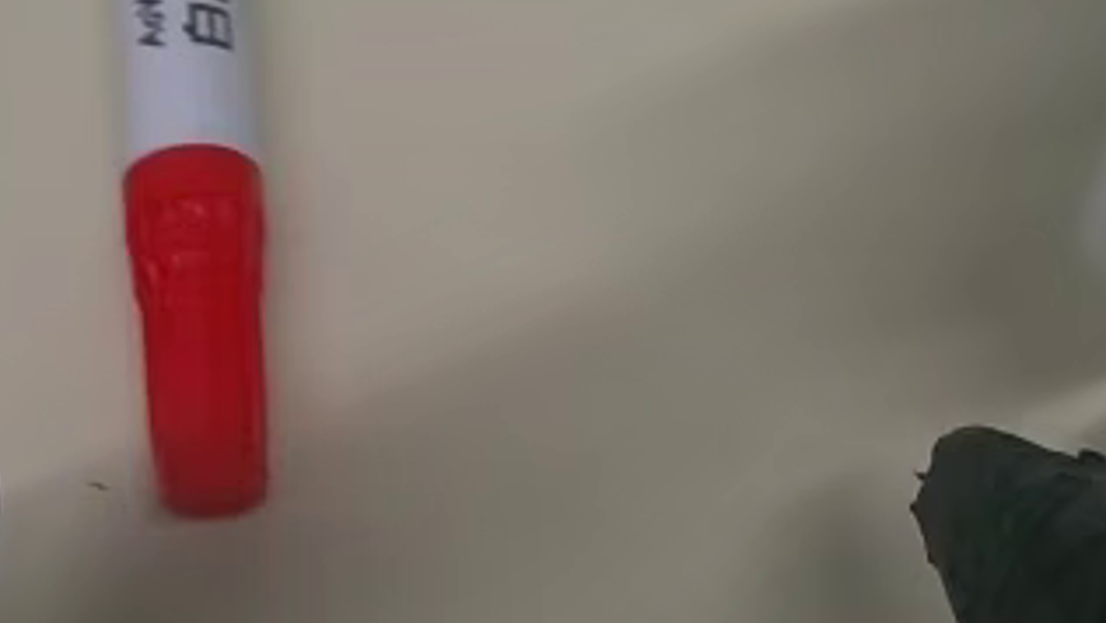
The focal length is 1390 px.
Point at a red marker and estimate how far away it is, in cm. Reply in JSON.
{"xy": [190, 120], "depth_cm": 12.2}
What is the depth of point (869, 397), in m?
0.118
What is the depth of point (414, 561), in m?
0.112
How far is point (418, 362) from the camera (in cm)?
12.2
